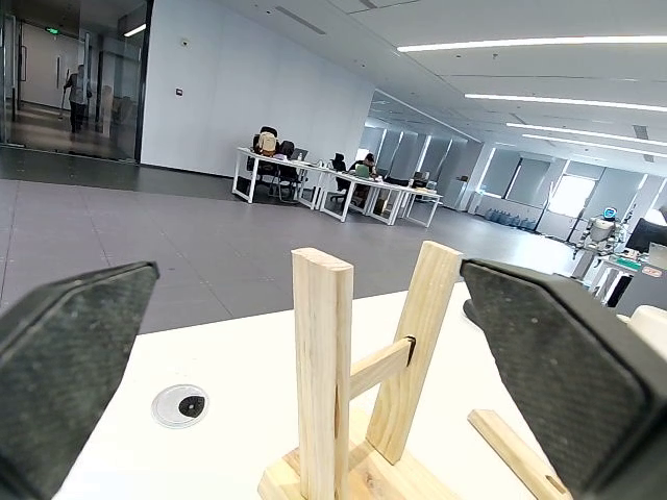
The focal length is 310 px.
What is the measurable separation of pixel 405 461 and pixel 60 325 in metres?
0.317

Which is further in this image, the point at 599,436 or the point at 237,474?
the point at 237,474

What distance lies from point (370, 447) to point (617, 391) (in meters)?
0.291

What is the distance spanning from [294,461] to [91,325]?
232 mm

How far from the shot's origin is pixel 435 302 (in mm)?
247

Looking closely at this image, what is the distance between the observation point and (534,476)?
1.142 feet

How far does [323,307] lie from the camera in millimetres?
165

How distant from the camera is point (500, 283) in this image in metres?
0.083

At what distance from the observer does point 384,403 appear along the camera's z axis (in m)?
0.289

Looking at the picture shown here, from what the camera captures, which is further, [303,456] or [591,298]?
[303,456]

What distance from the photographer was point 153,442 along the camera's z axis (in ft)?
0.965

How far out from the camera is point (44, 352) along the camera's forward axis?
0.066 meters

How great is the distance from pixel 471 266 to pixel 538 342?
0.030m

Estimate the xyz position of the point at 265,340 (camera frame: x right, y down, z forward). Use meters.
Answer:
(-0.096, 0.123, 0.481)

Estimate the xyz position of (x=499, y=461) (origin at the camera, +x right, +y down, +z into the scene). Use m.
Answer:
(0.206, 0.243, 0.379)

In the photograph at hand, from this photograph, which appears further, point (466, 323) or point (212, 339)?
point (466, 323)

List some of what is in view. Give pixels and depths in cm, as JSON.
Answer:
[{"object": "upright legs", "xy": [323, 365], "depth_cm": 17.8}]

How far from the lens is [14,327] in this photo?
0.207 feet
